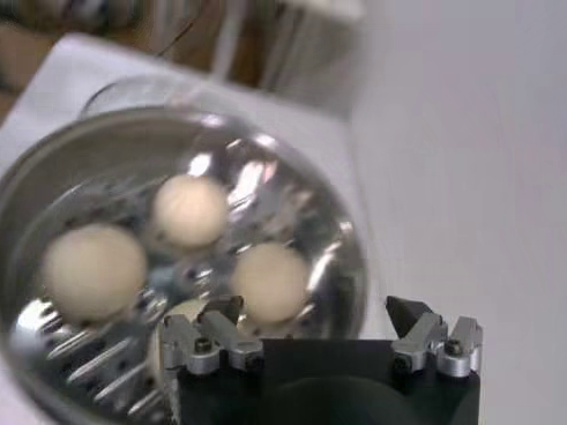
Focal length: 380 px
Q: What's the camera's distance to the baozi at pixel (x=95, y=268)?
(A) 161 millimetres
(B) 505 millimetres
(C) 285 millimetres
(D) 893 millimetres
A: C
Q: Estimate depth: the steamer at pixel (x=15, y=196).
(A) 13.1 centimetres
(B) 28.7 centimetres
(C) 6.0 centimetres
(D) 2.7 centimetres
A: B
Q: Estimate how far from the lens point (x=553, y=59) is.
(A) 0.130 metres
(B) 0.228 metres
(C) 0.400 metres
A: C
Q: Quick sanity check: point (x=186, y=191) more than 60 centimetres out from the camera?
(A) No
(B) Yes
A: A
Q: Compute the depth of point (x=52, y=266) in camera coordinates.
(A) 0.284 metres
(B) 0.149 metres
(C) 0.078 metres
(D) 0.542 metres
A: A
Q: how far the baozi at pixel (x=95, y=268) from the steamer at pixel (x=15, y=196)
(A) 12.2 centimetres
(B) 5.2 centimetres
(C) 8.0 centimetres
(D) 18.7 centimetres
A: C
